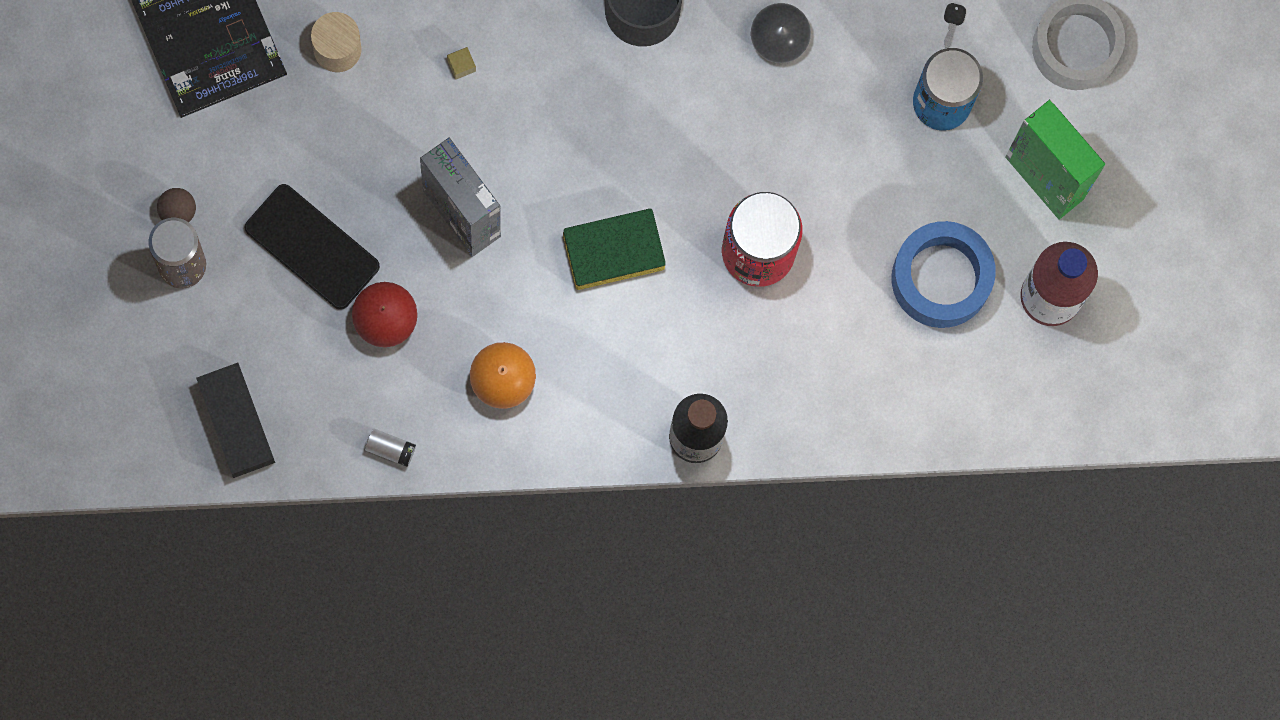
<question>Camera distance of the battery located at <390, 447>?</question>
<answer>I'd estimate 4.72 m.</answer>
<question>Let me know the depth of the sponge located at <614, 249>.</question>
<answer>The sponge located at <614, 249> sits about 4.76 m away.</answer>
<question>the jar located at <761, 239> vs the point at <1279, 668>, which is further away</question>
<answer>The point at <1279, 668>, by depth.</answer>
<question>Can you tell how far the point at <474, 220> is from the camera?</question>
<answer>It's roughly 4.62 m from the lens.</answer>
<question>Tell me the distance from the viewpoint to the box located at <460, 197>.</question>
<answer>About 4.62 m.</answer>
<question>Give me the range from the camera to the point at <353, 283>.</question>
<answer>Estimated at 4.77 m.</answer>
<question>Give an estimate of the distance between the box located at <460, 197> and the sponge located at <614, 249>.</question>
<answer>That's roughly 0.22 m.</answer>
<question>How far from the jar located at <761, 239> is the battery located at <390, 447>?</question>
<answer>Looks like 0.46 m.</answer>
